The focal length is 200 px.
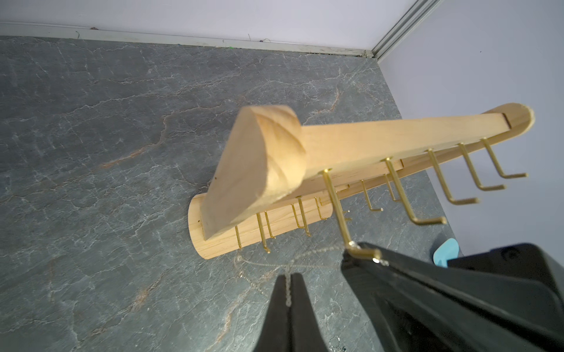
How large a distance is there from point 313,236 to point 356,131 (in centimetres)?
31.1

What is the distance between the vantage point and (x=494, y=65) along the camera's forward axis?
0.463 meters

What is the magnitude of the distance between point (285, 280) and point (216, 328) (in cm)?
25.3

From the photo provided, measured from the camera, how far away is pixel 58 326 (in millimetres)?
212

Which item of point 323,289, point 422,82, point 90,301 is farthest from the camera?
point 422,82

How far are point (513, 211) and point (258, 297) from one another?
624 millimetres

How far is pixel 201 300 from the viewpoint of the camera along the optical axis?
26.9 centimetres

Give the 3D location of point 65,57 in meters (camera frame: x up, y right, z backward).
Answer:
(0.155, -0.314, -0.283)

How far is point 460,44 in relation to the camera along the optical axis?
503 mm

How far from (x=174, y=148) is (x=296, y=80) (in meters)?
0.300

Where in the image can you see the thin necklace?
[265,264]

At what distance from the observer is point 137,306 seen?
242 mm

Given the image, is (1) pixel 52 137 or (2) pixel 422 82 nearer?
(1) pixel 52 137

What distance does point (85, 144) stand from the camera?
0.871 ft

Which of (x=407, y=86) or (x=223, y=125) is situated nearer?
(x=223, y=125)

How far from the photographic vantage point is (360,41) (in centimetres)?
60.2

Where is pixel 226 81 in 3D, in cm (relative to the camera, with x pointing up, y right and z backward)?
(16.7, -11.1, -38.1)

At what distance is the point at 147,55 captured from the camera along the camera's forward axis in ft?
1.091
